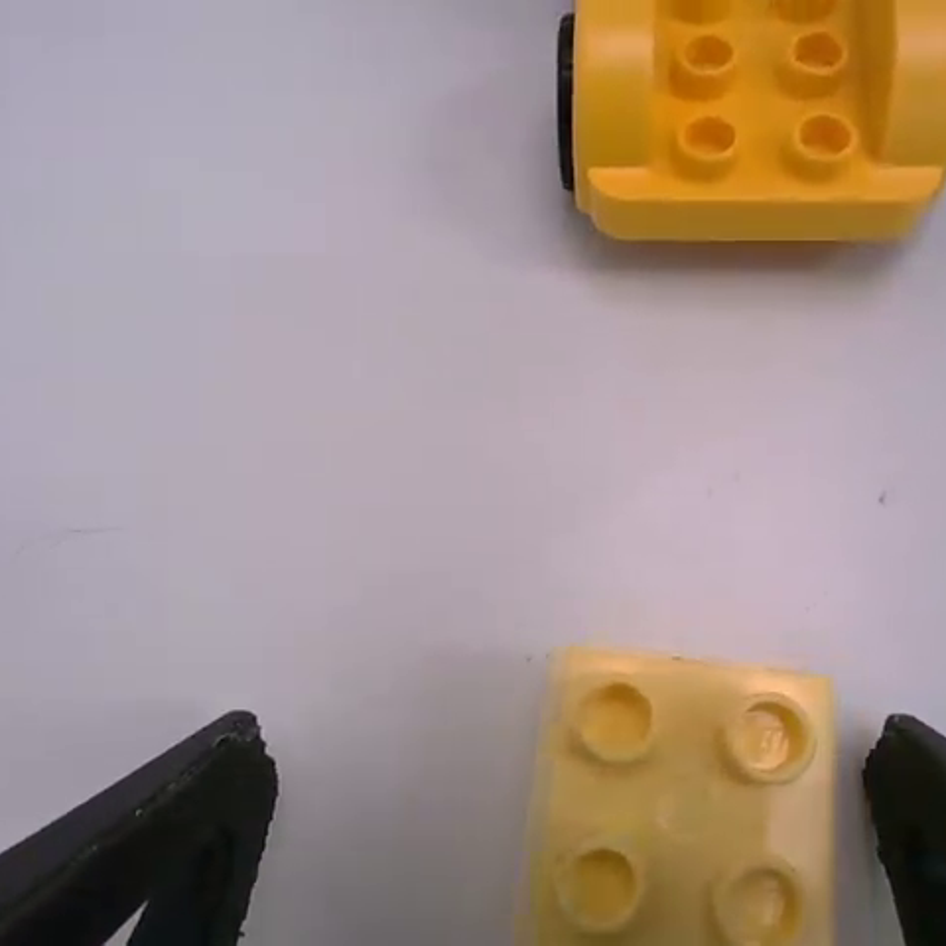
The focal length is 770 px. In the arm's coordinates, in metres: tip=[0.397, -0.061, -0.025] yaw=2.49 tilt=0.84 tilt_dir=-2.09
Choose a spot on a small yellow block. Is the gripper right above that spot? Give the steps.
Small yellow block: at (684, 799)
Going straight down, the gripper lands at: (566, 759)
Gap right in the image: about 0.014 m
Gap up in the image: about -0.005 m
Image right, in the arm's axes = (cos(yaw), sin(yaw)) = (cos(2.49), sin(2.49)) = (-0.795, 0.606)
Image up, in the arm's axes = (-sin(yaw), cos(yaw)) = (-0.606, -0.795)
Move = gap right * image right + gap up * image up = 0.014 * (-0.795, 0.606) + (-0.005) * (-0.606, -0.795) = (-0.008, 0.012) m
New position = tip + move = (0.397, -0.061) + (-0.008, 0.012) = (0.389, -0.049) m
Length of the move = sqrt((-0.008)^2 + 0.012^2) = 0.014 m
Lined up (within 0.02 m)? 0.014 < 0.02, so yes
